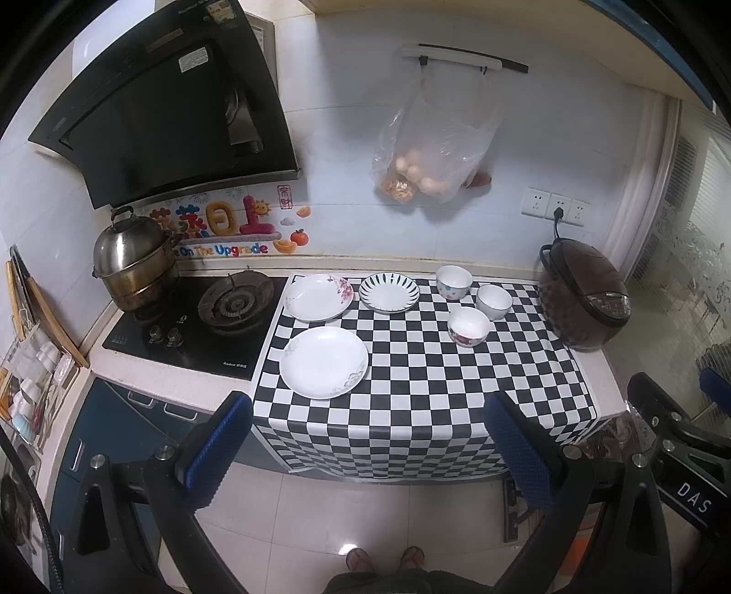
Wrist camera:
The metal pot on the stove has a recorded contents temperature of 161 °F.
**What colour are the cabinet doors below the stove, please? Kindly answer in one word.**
Blue

**Find the real distance, not the image one, between the black hood located at <169, 109> and the plain white plate located at <323, 362>. (Unit: cm)**
Around 71.7 cm.

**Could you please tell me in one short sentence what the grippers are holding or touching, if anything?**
The grippers are not holding anything.

**What's farther from the viewpoint: the gas hob located at <197, 324> or the black hood located at <169, 109>?**
The gas hob.

**For my depth test, please say which of the white bowl located at <495, 302> and the brown rice cooker located at <585, 295> is the farther object.**
The white bowl.

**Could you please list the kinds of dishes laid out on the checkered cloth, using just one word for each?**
Plates, bowls

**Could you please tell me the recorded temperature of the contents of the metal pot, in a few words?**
161 °F

**Is the striped plate located at <388, 292> more than 40 cm from where the picture was taken? Write 1 for yes and 0 for no.**
1

